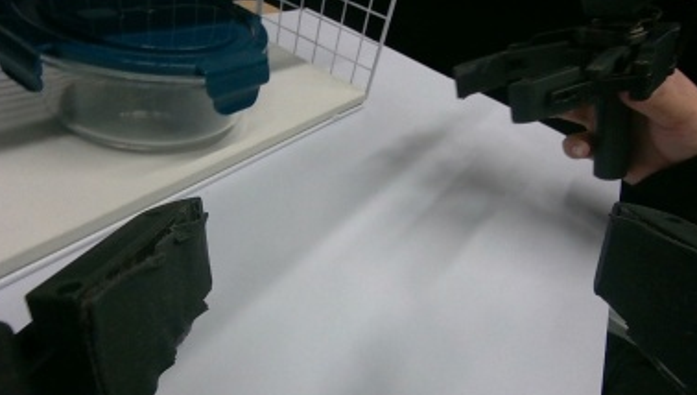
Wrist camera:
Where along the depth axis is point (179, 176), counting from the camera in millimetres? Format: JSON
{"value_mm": 254}
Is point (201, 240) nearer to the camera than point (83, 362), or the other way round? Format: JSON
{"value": "point (83, 362)"}
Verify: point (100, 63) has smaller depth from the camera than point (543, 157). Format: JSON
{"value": true}
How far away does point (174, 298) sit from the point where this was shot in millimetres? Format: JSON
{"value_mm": 71}
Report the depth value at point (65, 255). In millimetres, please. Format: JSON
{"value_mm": 206}
